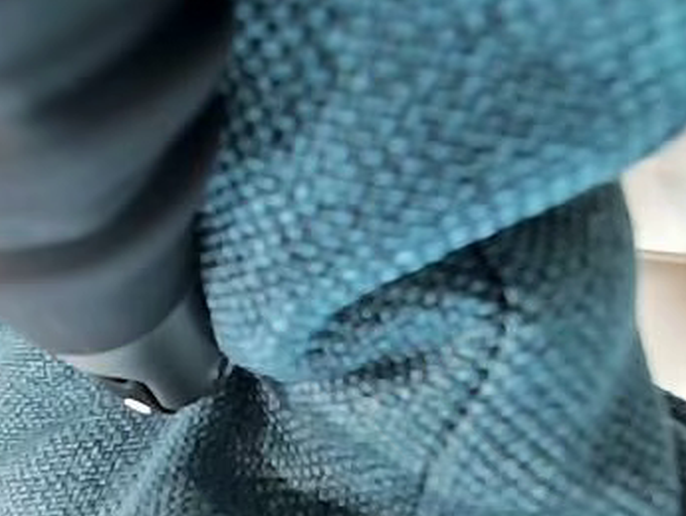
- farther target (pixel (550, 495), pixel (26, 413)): Pixel (26, 413).
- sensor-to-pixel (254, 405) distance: 7.8 cm.
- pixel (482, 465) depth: 7.1 cm.
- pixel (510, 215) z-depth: 6.7 cm.
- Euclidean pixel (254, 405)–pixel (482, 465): 2.7 cm.
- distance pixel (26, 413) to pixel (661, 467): 9.1 cm.
